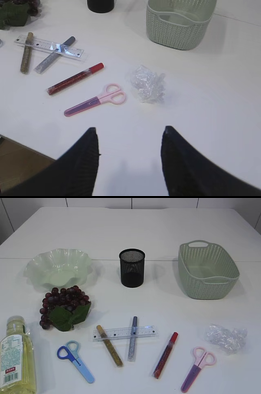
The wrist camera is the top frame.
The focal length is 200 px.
> I need the actual distance from the surface at (99,70) to the crumpled plastic sheet at (147,83), not the on-screen one. Round it. Don't use digits.
twelve centimetres
> what depth is the crumpled plastic sheet at (147,83) at
Round it. Don't use digits.
forty centimetres
> the surface at (129,182) vs the surface at (202,159), which is further away
the surface at (129,182)
